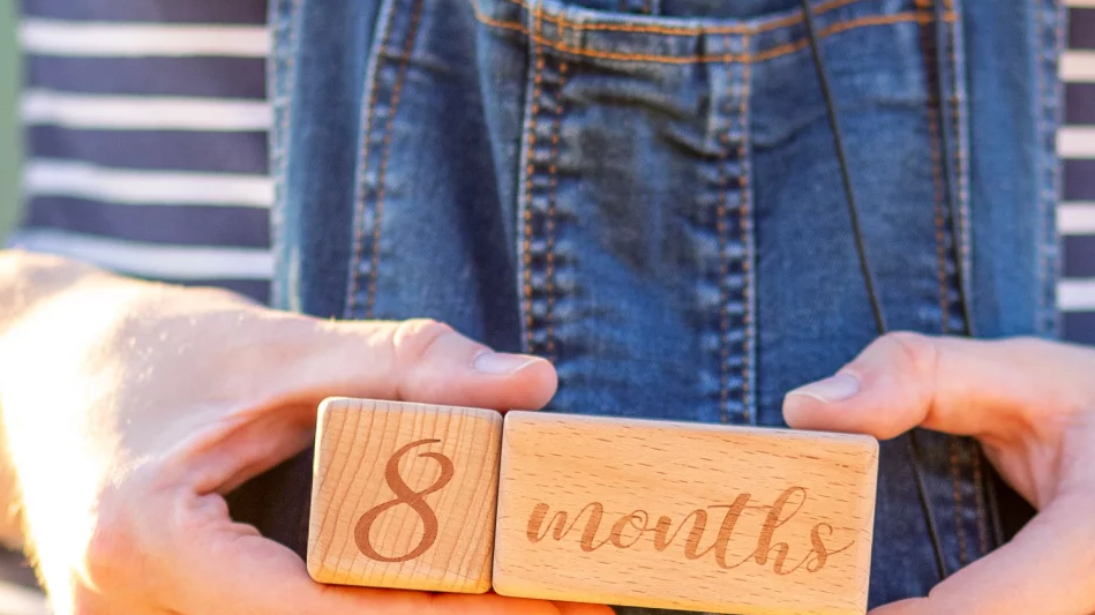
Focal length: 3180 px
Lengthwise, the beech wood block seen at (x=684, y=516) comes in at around 0.081 metres.
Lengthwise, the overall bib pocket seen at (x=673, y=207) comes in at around 0.153 metres.
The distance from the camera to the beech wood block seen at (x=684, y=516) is 0.691 metres.
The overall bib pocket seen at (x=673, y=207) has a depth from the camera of 0.755 metres.
